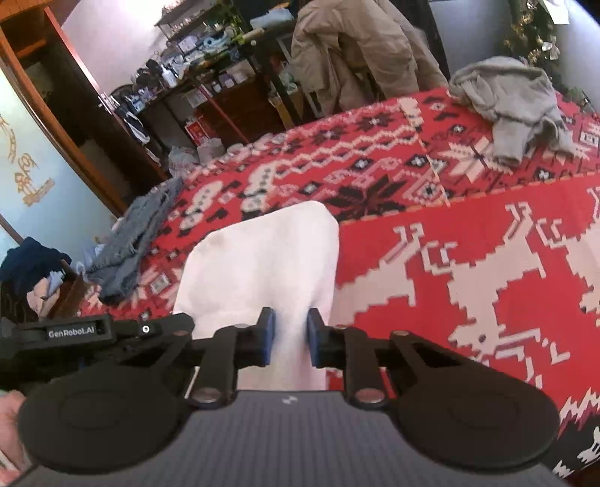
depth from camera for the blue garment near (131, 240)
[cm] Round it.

44 cm.

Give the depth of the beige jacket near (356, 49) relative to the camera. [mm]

837 mm.

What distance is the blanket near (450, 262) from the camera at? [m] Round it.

0.20 m.

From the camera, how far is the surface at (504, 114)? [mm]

240 mm.

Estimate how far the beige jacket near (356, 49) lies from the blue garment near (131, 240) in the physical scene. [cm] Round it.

99 cm.

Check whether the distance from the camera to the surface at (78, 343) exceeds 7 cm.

Yes.

